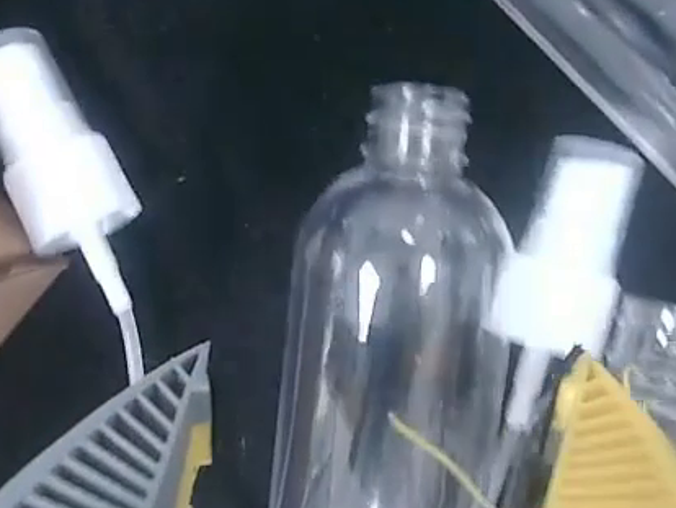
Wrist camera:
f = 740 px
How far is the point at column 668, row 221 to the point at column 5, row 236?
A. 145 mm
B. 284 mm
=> A.
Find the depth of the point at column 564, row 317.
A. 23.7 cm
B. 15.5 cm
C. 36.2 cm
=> B.
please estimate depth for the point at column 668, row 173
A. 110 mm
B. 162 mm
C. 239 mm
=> B.
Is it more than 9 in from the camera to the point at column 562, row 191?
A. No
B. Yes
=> A.
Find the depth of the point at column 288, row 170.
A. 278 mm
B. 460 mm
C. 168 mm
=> C.
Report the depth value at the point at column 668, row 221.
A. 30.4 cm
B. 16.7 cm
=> B.
